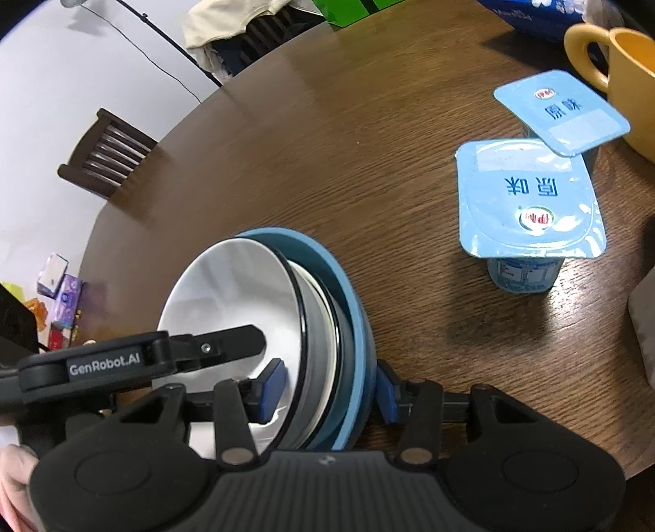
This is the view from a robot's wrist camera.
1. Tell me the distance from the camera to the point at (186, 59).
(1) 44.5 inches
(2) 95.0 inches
1
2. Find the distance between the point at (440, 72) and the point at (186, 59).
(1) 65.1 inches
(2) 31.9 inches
1
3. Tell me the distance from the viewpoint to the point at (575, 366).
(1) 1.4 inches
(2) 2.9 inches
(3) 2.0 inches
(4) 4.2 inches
4
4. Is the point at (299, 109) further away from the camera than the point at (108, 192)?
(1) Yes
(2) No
2
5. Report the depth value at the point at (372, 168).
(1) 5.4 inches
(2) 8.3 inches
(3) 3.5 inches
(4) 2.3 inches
2
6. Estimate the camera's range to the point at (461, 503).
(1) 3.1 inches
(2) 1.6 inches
2
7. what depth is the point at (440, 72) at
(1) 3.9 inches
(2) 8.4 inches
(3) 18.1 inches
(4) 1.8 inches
2
